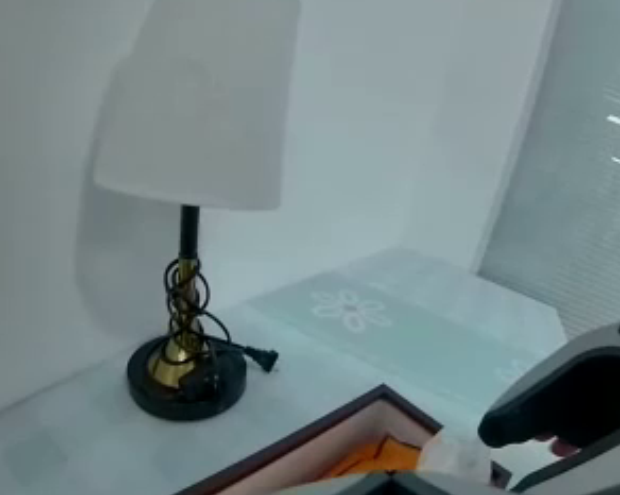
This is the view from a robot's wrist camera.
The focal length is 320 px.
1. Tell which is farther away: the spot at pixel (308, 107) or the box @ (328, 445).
spot at pixel (308, 107)
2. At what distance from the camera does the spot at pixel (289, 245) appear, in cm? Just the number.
61.9
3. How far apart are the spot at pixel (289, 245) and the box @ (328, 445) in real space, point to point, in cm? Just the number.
44.8
